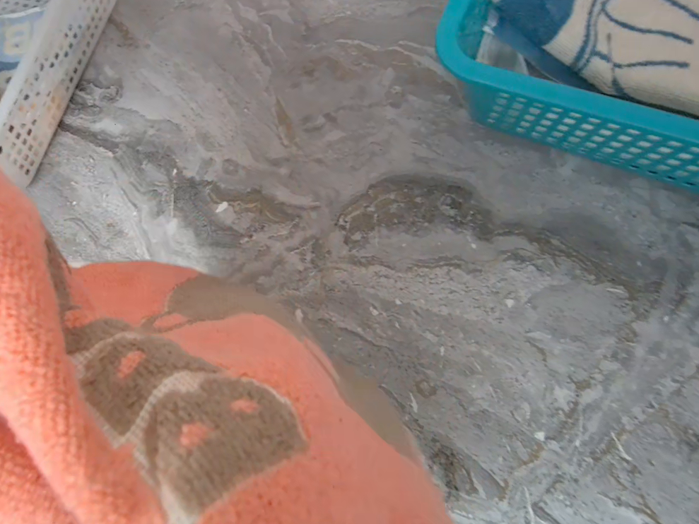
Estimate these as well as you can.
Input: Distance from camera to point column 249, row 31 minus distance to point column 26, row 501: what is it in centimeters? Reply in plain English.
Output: 39.0cm farther.
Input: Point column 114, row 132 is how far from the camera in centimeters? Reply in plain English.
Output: 44.2cm.
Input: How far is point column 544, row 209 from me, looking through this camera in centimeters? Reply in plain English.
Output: It's roughly 41.5cm from the lens.
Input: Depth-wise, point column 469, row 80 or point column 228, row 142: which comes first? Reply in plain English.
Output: Point column 469, row 80 is closer.
